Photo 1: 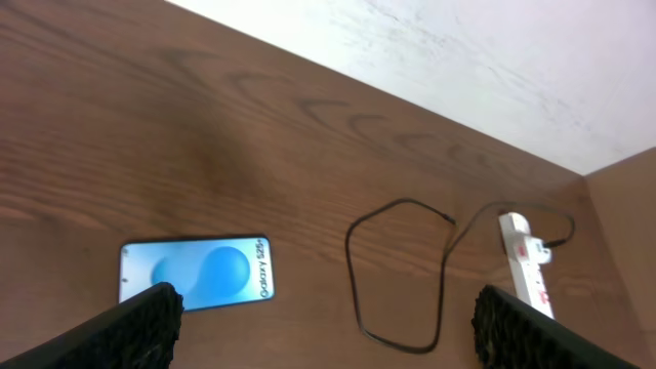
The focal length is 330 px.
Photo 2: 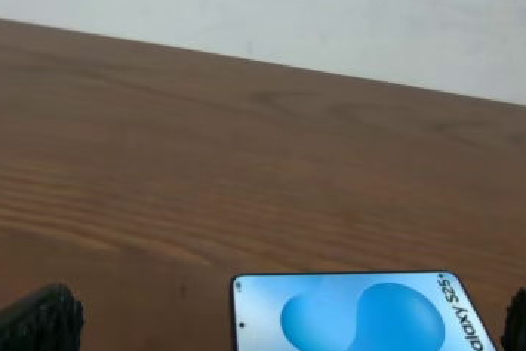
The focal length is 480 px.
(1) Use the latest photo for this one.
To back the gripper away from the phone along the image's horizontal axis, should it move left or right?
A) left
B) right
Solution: A
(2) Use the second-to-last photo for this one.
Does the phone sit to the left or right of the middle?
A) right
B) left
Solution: B
